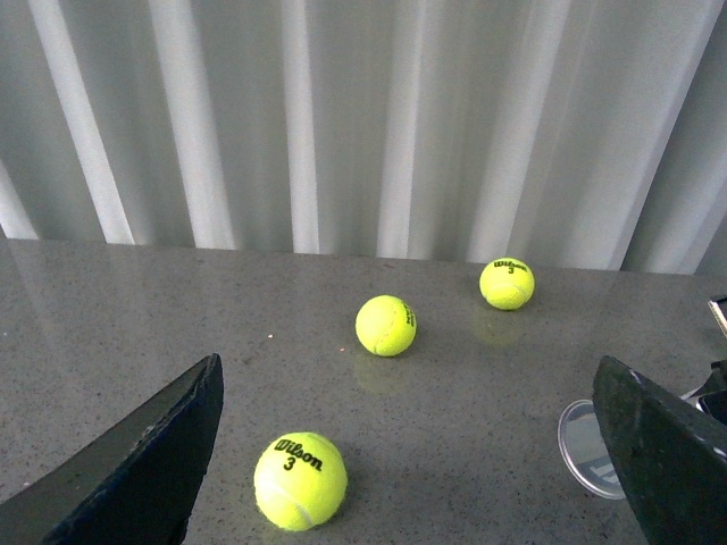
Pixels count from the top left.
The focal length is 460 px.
Distance the end effector must still advance to draw even with the ball located at x=301, y=479?
Answer: 121 millimeters in the pointing direction.
Give me the in-plane correction for aiming the gripper at the ball located at x=301, y=479.
Answer: 51 millimeters to the left and 203 millimeters down.
